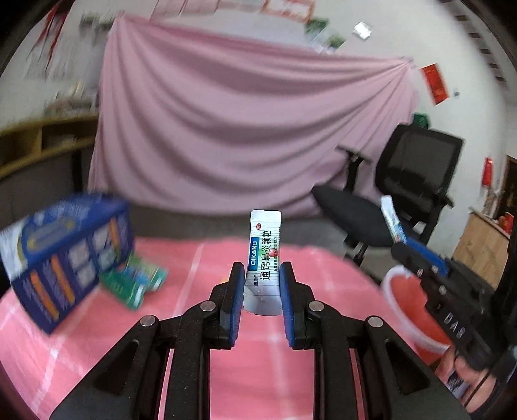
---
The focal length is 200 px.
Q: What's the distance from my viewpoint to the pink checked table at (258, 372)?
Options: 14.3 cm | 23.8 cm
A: 14.3 cm
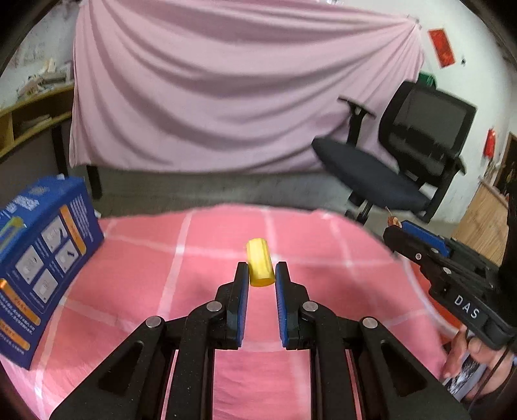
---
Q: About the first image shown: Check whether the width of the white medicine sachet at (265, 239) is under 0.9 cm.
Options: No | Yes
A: No
